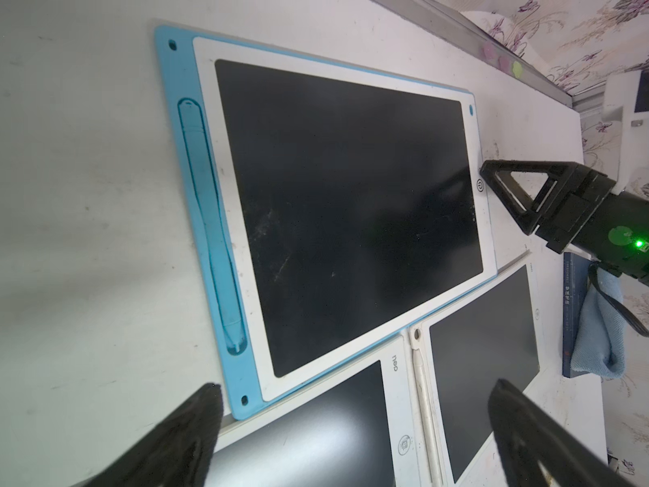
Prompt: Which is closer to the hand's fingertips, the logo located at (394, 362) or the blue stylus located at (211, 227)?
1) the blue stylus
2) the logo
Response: 1

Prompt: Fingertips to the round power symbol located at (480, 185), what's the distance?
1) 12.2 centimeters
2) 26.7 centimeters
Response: 2

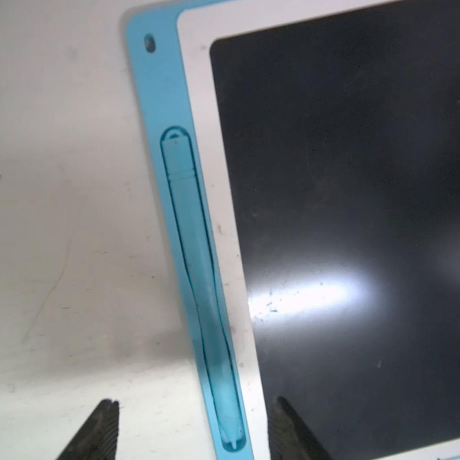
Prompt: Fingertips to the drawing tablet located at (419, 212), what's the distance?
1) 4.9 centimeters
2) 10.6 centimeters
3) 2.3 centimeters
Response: 2

